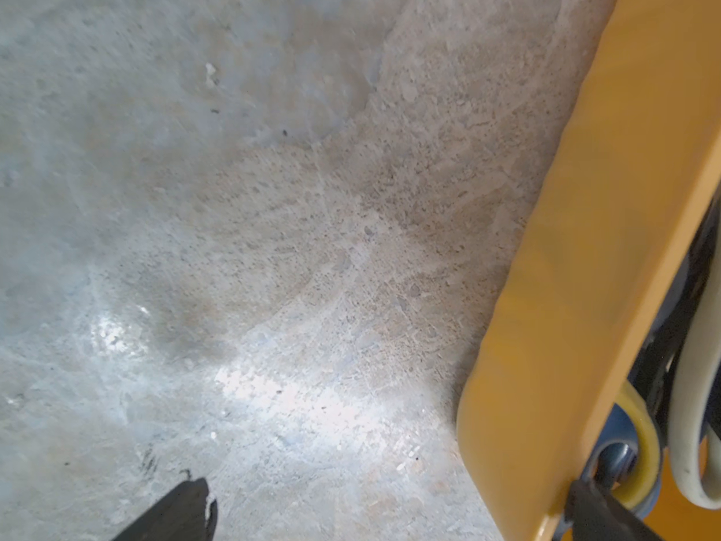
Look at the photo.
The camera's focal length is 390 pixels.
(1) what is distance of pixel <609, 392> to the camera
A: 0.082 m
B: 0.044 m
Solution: A
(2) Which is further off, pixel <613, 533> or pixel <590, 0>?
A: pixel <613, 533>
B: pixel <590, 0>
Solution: B
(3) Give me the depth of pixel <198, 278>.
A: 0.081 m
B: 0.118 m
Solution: B
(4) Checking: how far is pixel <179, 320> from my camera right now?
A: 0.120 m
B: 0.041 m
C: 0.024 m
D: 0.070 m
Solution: A
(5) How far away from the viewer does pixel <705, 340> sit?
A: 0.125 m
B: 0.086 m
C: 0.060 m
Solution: A
